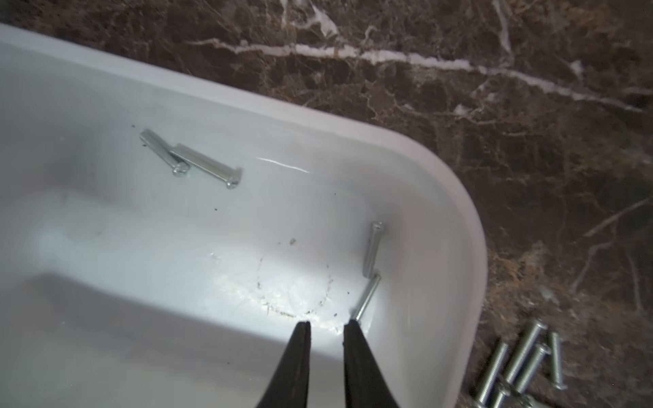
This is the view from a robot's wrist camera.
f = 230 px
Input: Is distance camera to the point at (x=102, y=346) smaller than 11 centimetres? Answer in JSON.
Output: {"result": false}
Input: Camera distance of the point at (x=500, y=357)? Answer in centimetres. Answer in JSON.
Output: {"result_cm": 14.5}
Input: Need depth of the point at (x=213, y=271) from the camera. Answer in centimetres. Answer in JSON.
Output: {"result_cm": 14.2}
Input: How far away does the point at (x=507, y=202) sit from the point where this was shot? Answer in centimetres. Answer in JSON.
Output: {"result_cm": 14.3}
